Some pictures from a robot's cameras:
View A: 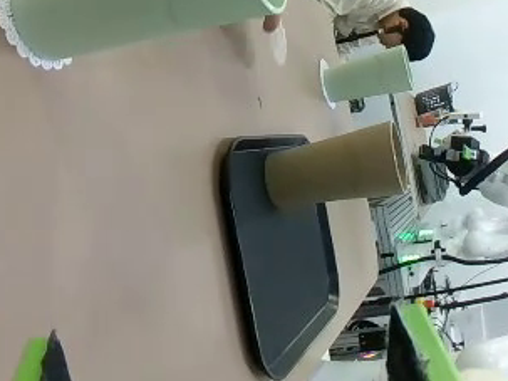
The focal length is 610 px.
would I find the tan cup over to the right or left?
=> right
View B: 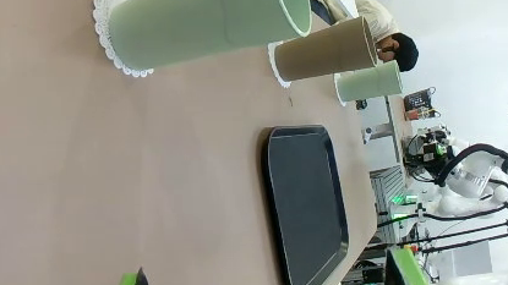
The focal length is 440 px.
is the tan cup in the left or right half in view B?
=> right
